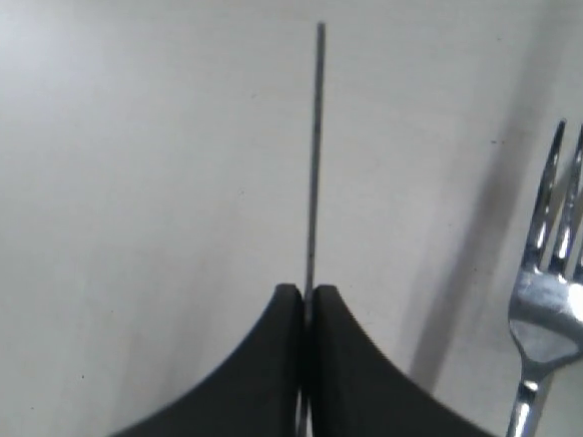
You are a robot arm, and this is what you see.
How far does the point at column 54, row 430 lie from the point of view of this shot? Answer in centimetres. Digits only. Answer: 30.9
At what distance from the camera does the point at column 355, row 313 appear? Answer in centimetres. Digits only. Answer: 18.4
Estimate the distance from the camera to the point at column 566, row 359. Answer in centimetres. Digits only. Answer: 14.1
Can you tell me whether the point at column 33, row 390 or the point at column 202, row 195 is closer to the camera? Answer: point at column 202, row 195
